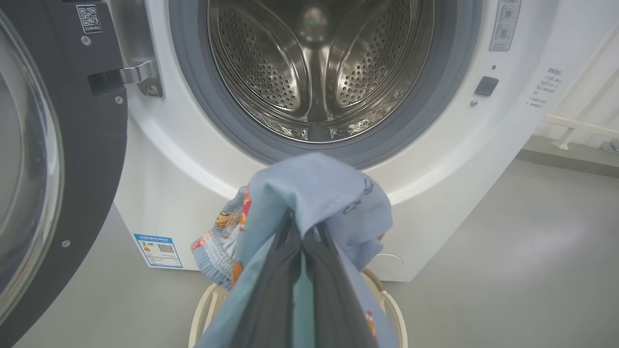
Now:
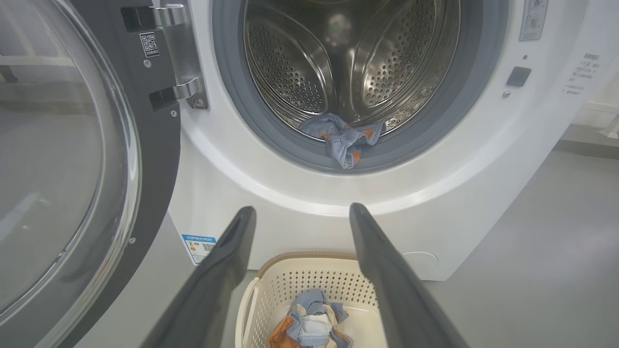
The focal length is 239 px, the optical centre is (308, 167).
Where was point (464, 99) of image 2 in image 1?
[434, 105]
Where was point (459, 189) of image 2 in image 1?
[424, 194]
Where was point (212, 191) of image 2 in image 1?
[167, 188]
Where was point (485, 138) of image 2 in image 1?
[451, 145]
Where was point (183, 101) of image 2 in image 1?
[132, 87]
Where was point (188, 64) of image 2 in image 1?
[140, 45]
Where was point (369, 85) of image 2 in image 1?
[343, 84]
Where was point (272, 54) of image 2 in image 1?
[243, 43]
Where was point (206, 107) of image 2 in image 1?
[160, 95]
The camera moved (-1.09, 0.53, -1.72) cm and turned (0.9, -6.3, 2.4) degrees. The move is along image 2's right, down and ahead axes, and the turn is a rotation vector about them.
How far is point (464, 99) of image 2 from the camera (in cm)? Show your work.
Match in image 1: (434, 105)
Lens distortion: small
Corrected for the turn = (434, 105) rotated by (-0.9, 6.3, -2.4) degrees = (466, 99)
Parallax in x = 466 − 464 = 2 px, too small to triangulate
Estimated depth ≈ 30.1 cm
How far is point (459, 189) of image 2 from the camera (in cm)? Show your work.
Match in image 1: (424, 194)
Lens distortion: small
Corrected for the turn = (424, 194) rotated by (-0.9, 6.3, -2.4) degrees = (460, 194)
Parallax in y = 194 − 189 = 5 px, too small to triangulate
Estimated depth ≈ 36.3 cm
